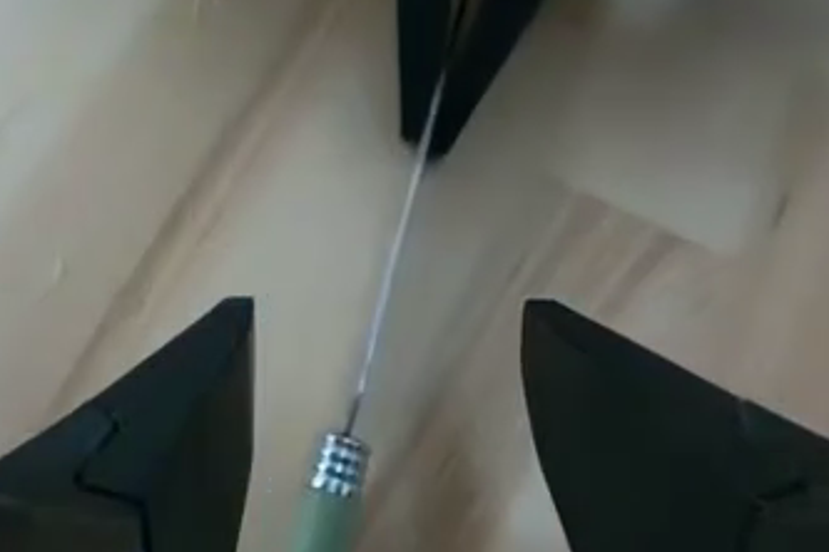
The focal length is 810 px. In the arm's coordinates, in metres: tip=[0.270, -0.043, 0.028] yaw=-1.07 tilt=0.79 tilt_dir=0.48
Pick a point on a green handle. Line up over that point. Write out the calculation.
Green handle: pixel (324, 528)
Spot straight below the gripper: (371, 390)
Gap right in the image ≈ -0.008 m
Gap up in the image ≈ -0.023 m
Image right, in the arm's axes = (cos(yaw), sin(yaw)) = (cos(-1.07), sin(-1.07)) = (0.480, -0.877)
Image up, in the arm's axes = (-sin(yaw), cos(yaw)) = (0.877, 0.480)
Move = gap right · image right + gap up · image up = -0.008 · (0.480, -0.877) + (-0.023) · (0.877, 0.480) = (-0.024, -0.004) m
Target = tip + move = (0.270, -0.043) + (-0.024, -0.004) = (0.246, -0.047) m
Length of the move = √((-0.024)² + (-0.004)²) = 0.024 m
Lined up before moving (within 0.02 m)? 0.024 ≥ 0.02, so no
